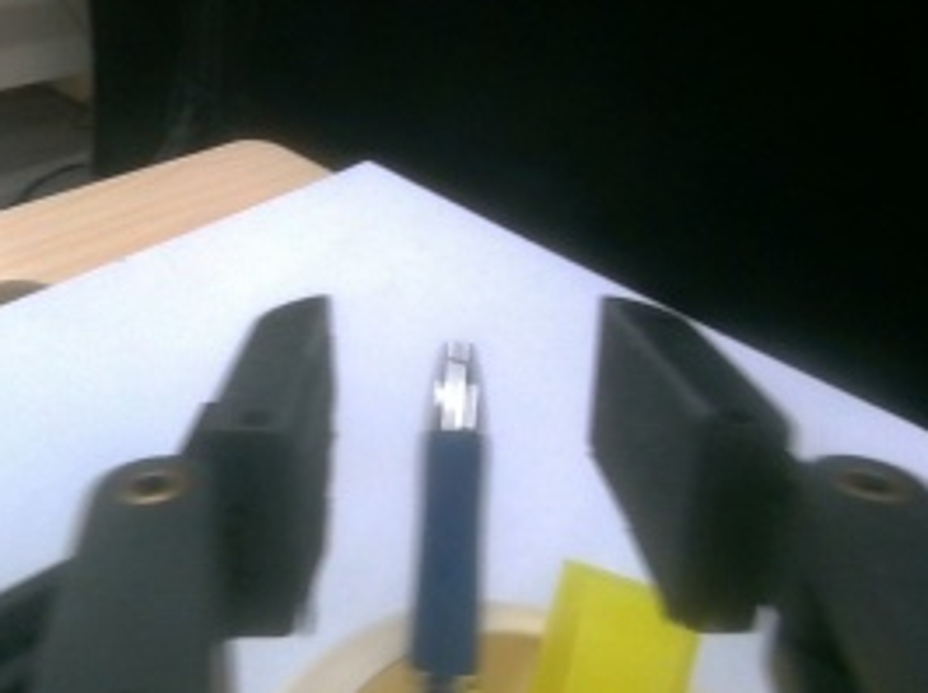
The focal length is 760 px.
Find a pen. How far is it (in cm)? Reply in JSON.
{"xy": [446, 607], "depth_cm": 11.7}
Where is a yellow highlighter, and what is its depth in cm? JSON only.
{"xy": [611, 680], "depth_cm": 11.9}
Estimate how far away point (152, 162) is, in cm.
151.8
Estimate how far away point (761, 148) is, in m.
0.732
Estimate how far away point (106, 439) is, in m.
0.281
